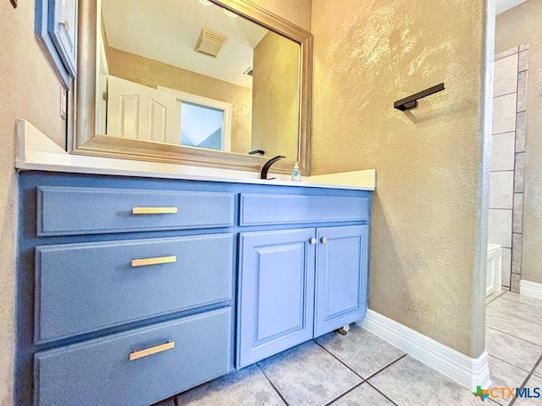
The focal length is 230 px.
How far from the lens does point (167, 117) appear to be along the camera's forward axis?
1249 millimetres

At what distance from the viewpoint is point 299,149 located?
5.61 ft

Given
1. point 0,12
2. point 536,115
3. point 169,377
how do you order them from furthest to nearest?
point 536,115 > point 169,377 > point 0,12

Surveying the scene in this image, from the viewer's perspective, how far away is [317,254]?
3.65 ft

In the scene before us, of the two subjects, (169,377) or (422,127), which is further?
(422,127)

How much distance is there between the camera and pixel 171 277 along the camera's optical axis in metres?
0.76

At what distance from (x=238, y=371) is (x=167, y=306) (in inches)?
19.8

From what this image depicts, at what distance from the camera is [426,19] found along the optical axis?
3.62 ft

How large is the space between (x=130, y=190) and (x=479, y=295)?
1.36m

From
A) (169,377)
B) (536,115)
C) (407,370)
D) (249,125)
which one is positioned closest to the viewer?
(169,377)

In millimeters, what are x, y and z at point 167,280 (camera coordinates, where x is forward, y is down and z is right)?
(754, 247, -335)

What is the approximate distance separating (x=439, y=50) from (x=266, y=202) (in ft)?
3.44

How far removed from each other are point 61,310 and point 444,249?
4.55ft

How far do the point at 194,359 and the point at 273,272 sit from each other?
15.9 inches

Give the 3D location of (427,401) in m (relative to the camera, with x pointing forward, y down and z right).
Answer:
(0.88, 0.73, 0.58)

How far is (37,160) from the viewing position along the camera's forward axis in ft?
2.15

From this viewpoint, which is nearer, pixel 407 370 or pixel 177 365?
pixel 177 365

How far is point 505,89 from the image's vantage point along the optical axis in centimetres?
201

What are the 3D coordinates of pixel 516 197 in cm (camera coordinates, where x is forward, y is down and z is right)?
(193, -5, 200)

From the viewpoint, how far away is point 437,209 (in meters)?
1.07

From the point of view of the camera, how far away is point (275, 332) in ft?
3.24

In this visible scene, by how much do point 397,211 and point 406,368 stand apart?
2.33ft

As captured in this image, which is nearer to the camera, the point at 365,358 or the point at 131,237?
the point at 131,237
